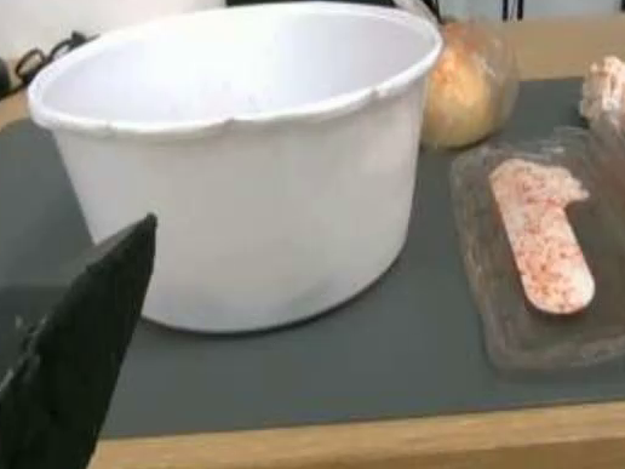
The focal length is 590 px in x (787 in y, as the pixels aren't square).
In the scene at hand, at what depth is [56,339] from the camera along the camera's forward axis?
0.087 metres

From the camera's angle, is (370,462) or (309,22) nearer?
(370,462)

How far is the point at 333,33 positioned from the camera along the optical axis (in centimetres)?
41.8

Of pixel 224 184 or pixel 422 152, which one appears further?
pixel 422 152

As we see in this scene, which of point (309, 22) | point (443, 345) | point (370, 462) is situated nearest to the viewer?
point (370, 462)

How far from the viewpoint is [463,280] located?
1.048ft

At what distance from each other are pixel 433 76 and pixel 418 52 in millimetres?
111

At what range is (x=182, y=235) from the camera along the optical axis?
26.9 cm

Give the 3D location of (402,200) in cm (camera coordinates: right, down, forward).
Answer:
(5.0, -1.4, 32.0)

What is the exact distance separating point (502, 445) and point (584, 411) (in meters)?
0.039

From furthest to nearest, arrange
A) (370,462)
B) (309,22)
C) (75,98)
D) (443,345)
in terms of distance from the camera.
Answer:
(309,22) → (75,98) → (443,345) → (370,462)

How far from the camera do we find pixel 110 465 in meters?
0.243

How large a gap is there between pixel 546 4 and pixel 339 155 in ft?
10.312

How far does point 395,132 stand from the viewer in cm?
28.7

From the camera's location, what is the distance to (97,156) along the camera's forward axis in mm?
266

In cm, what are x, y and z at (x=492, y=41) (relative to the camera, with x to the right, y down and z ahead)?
(14.3, -11.5, 45.9)

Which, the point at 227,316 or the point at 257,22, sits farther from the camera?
the point at 257,22

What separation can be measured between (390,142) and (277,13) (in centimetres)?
18.2

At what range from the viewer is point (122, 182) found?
266 mm

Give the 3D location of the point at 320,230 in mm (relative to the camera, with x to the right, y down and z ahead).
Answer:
(4, -2, 278)

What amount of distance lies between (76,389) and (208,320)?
19.9 cm

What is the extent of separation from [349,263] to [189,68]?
0.198 m

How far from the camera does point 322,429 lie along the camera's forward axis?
24.6 centimetres
